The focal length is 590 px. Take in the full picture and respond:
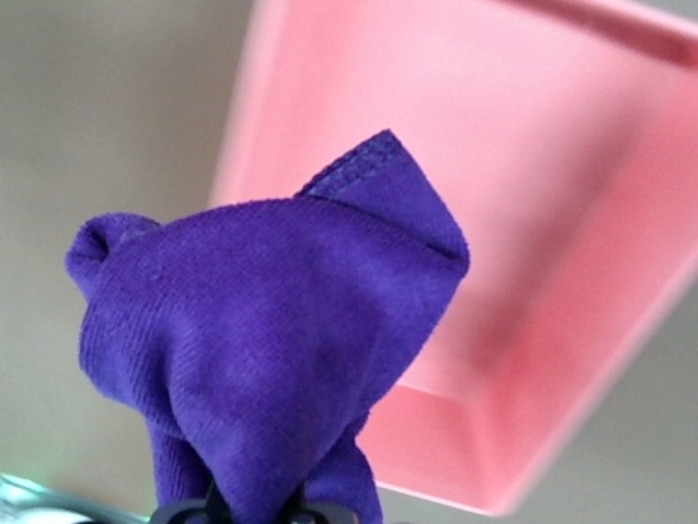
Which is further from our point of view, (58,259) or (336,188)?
(58,259)

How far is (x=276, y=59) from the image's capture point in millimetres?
345

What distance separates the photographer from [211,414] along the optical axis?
5.33 inches

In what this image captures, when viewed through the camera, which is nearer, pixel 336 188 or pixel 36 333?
pixel 336 188

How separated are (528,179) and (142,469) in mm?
445

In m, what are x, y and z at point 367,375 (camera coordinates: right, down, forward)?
(0.004, 0.030, 0.154)

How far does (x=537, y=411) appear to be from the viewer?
390 mm

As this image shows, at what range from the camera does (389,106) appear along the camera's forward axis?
0.366m

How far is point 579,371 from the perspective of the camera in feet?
1.178

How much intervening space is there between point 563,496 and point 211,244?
516 millimetres

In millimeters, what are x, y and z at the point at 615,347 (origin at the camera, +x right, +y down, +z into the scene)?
(147, 47, 334)

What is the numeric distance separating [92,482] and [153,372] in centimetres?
52.1

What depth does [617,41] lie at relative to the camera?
344mm

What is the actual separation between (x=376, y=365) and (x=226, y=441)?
0.146 ft

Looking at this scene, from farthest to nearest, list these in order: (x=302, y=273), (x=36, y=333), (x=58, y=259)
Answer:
(x=36, y=333) > (x=58, y=259) > (x=302, y=273)

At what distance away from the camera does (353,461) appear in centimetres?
16.1

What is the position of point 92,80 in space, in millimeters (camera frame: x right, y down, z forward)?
(-165, -117, 363)

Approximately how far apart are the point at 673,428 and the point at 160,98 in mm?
478

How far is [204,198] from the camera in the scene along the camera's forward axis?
40.5 centimetres

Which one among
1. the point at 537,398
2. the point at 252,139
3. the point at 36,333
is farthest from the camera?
the point at 36,333

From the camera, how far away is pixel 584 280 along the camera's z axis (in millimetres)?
384

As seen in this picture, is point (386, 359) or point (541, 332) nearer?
point (386, 359)

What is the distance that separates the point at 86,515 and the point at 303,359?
58.9cm
